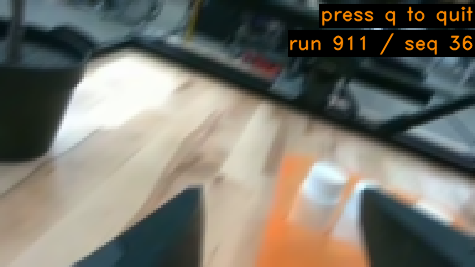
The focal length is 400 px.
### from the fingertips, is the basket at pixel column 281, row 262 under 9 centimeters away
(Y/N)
N

